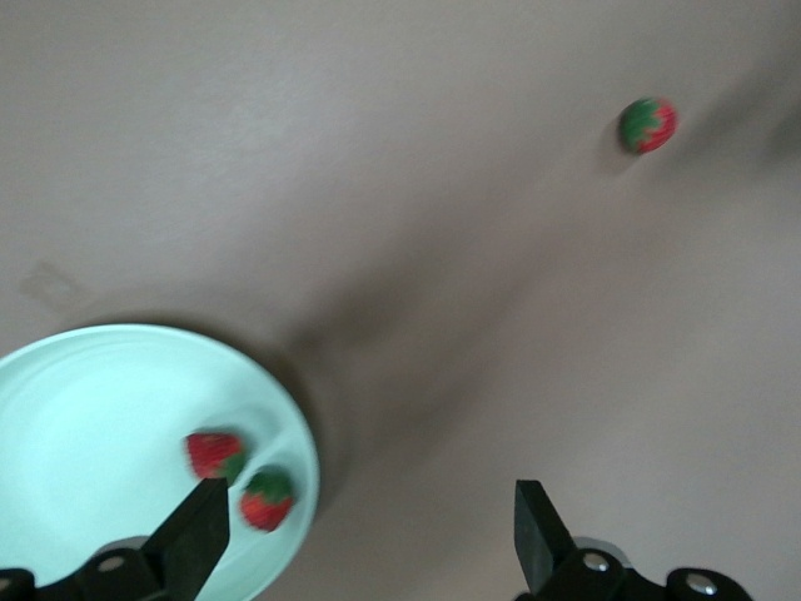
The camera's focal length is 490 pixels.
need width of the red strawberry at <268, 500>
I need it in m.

0.029 metres

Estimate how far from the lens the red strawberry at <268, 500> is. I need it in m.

0.283 metres

